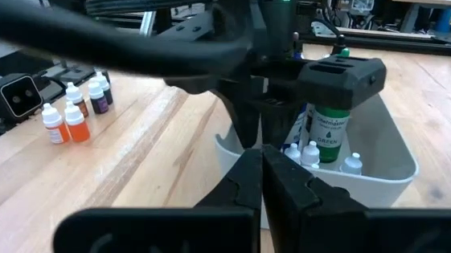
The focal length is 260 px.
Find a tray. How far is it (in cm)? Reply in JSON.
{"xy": [395, 164], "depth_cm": 19.6}
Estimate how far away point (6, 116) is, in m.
0.321
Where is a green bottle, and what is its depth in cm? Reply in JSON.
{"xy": [329, 128], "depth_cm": 25.5}
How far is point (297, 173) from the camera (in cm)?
7.8
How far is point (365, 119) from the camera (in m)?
0.275
